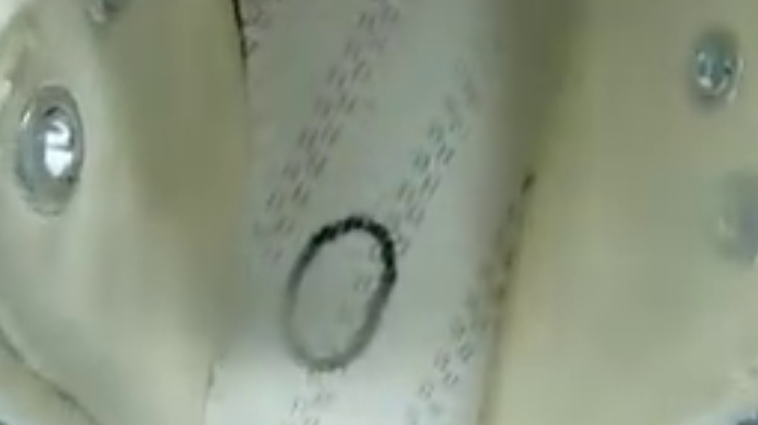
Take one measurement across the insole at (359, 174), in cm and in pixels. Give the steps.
Real span ~ 6.0 cm
Edge pixels: (252, 168), (528, 184)
Span in the image = sqrt((528 - 252)**2 + (184 - 168)**2) = 276 px
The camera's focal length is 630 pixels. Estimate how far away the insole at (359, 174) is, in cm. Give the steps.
Depth = focal length * real span / span in the image = 630 * 6.0 / 276 = 13.7 cm
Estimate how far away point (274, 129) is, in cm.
12.9
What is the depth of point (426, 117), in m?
0.13
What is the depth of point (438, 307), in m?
0.13
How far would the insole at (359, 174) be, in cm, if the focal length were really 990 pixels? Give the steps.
Depth = focal length * real span / span in the image = 990 * 6.0 / 276 = 21.5 cm
